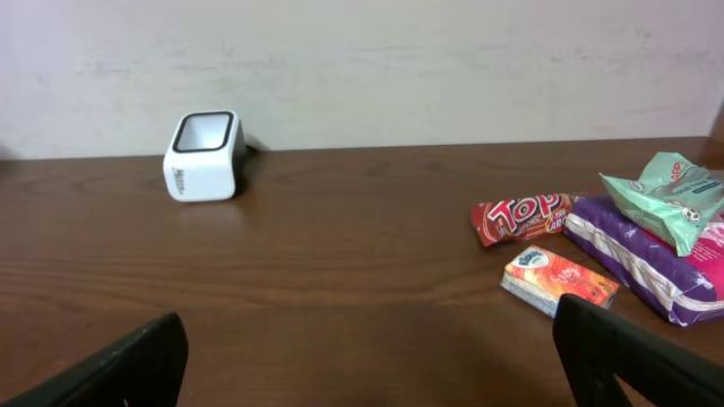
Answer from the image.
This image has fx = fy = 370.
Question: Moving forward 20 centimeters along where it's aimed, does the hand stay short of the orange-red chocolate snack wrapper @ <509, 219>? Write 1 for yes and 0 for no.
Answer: 1

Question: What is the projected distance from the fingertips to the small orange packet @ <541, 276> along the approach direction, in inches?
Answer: It's 6.9 inches.

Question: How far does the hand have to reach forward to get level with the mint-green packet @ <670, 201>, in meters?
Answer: Looks like 0.195 meters.

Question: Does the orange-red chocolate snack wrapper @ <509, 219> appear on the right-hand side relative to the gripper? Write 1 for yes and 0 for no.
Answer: 1

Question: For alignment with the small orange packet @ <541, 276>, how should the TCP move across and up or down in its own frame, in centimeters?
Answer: The alignment correction needed for the small orange packet @ <541, 276> in the gripper frame is 14.8 centimeters to the right and 10.8 centimeters down.

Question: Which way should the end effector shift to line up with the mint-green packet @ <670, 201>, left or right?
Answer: right

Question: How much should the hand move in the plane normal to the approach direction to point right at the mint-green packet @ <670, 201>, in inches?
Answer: The in-plane displacement from the gripper axis to the mint-green packet @ <670, 201> amounts to 9.8 inches to the right and 1.9 inches down.

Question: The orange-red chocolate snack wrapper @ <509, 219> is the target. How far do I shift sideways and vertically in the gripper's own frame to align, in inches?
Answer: The alignment correction needed for the orange-red chocolate snack wrapper @ <509, 219> in the end effector's frame is 5.8 inches to the right and 3.7 inches down.

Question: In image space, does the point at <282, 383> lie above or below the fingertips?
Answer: In the image, the point at <282, 383> is below the fingertips.

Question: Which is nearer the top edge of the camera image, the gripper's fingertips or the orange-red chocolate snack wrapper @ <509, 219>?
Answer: The orange-red chocolate snack wrapper @ <509, 219> is nearer the top of the camera image than the gripper's fingertips.

